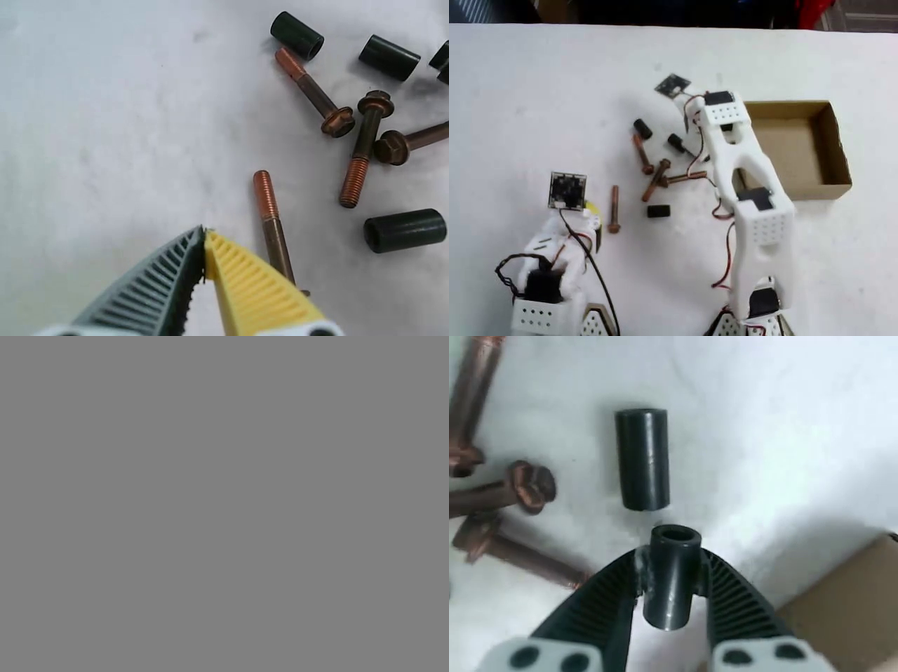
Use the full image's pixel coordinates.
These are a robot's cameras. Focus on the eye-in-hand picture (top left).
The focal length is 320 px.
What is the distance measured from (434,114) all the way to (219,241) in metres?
0.17

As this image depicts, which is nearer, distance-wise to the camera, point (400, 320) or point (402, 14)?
point (400, 320)

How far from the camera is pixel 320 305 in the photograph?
0.529 feet

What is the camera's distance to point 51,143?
0.709 feet

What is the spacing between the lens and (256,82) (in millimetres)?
223

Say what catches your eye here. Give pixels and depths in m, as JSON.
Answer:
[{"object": "bolt", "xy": [272, 222], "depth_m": 0.175}]

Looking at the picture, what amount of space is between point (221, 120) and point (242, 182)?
0.155 feet

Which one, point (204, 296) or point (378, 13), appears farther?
point (378, 13)

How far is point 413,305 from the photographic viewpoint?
0.16m

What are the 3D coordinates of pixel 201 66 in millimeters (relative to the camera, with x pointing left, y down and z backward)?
(18, -76, -234)

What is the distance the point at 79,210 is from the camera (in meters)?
0.19

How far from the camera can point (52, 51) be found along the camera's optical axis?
0.25 metres

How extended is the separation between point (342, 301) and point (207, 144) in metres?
0.12

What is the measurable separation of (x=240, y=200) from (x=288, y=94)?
8.3 centimetres

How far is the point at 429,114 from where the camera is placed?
8.03 inches

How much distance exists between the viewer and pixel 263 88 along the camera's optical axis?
0.22m

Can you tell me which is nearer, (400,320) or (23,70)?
(400,320)

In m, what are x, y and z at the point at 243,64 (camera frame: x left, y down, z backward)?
(-0.013, -0.076, -0.231)
